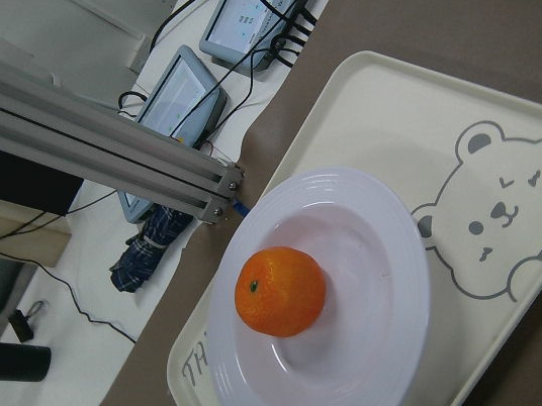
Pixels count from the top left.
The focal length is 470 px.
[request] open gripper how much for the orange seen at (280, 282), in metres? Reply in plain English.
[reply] The width across the orange seen at (280, 282) works out to 0.070 m.
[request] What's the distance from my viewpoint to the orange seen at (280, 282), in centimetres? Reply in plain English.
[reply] Measured from the camera, the orange seen at (280, 282) is 34.7 cm away.
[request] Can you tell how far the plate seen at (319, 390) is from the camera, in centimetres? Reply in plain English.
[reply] The plate seen at (319, 390) appears at a camera distance of 35.5 cm.
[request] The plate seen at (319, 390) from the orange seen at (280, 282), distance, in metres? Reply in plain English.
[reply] Straight-line distance, the plate seen at (319, 390) to the orange seen at (280, 282): 0.089 m.
